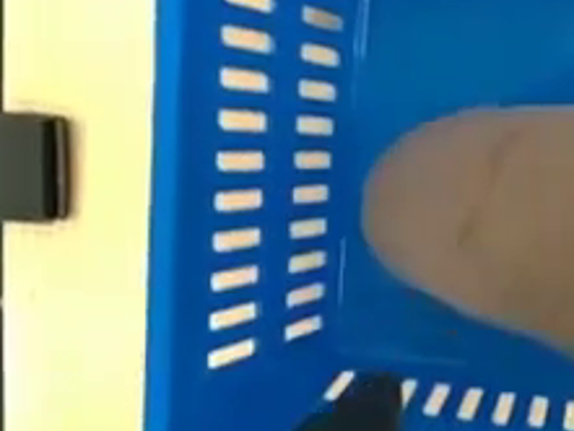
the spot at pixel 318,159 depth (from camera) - 17.4 centimetres.
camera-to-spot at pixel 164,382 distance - 14.2 centimetres.
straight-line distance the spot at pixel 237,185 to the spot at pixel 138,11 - 7.1 centimetres.
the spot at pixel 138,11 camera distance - 20.4 centimetres.
